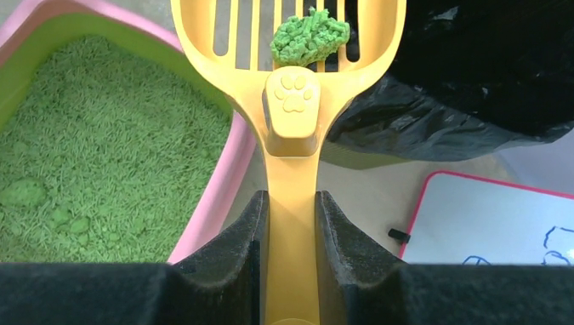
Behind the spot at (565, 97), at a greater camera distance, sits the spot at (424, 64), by seventeen centimetres.
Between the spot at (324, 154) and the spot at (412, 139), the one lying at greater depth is the spot at (324, 154).
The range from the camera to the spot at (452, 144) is twenty-nine centimetres.
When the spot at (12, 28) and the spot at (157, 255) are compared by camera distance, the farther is the spot at (157, 255).
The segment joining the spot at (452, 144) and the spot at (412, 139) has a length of four centimetres.
